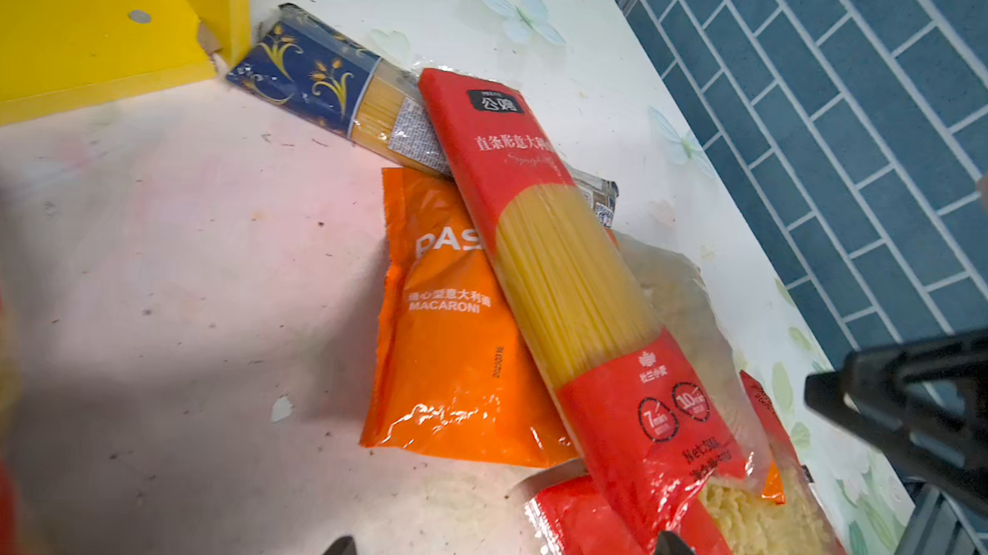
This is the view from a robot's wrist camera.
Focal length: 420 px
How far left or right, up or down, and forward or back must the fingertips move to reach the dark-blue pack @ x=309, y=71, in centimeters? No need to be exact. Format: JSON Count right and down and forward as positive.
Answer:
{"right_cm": -12, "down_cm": -10, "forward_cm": 24}
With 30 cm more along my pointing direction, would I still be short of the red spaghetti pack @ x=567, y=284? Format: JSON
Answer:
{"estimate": false}
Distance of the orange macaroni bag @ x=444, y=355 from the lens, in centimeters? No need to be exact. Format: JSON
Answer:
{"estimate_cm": 21}
